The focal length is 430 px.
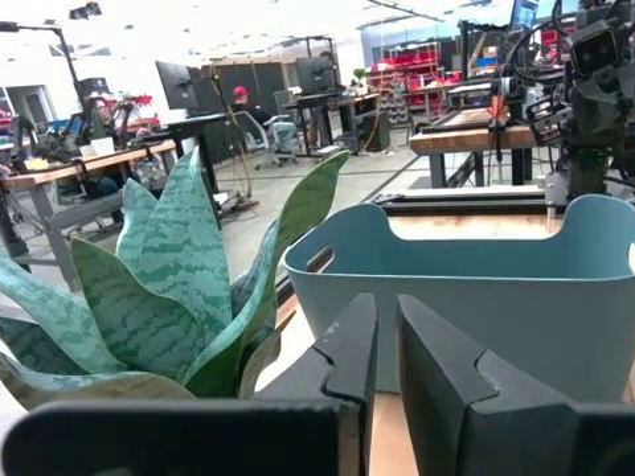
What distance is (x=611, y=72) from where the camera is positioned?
0.482 meters

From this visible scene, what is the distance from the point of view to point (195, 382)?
18.6 cm

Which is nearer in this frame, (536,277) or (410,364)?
(410,364)

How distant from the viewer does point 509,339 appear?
0.910 ft

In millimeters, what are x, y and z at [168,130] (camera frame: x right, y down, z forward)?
(-1253, -914, 3749)

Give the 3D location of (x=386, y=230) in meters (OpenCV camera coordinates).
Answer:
(0.079, -0.008, 0.481)

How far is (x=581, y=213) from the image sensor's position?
388 millimetres

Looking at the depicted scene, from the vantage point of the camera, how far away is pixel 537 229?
0.627 m

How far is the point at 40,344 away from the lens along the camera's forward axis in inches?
7.94

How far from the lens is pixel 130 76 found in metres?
4.902

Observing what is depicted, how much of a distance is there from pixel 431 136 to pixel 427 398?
5.642 feet

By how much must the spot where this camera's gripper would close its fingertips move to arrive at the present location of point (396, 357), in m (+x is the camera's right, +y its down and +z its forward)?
(0.043, 0.073, 0.221)

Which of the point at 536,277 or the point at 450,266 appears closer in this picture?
the point at 536,277

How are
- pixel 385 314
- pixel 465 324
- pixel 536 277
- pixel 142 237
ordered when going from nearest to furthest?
pixel 142 237
pixel 465 324
pixel 385 314
pixel 536 277

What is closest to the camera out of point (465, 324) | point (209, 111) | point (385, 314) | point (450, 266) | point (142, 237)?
point (142, 237)

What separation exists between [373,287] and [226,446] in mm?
270

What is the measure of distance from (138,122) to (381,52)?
306.8cm

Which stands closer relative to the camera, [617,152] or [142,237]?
[142,237]

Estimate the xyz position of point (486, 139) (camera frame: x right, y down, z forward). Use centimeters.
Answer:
(65.5, -38.2, 161.5)

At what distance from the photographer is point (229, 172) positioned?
544.5 cm

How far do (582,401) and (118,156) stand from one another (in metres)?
3.199

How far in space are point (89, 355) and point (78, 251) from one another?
51 mm

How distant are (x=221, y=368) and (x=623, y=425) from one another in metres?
0.169

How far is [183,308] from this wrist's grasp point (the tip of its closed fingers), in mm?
124

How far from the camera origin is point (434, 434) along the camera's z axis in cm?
7.3

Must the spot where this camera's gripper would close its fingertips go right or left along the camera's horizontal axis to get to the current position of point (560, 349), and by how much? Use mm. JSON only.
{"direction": "right", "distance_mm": 139}

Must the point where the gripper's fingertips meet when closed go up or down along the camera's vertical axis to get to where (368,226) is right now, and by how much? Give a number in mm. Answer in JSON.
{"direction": "up", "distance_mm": 33}
